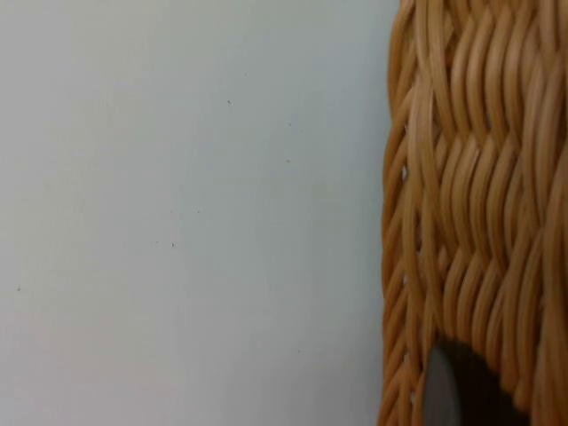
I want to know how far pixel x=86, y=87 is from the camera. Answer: Roughly 20.1 centimeters.
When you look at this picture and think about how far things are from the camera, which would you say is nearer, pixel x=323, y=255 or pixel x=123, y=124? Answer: Pixel x=123, y=124.
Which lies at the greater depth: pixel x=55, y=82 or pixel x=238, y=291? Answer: Pixel x=238, y=291.
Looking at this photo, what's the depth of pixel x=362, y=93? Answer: Roughly 26.4 centimeters.
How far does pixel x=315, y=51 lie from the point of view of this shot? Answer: Roughly 24.8 centimeters.
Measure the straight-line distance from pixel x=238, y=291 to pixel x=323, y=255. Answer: Roughly 4.7 centimeters.
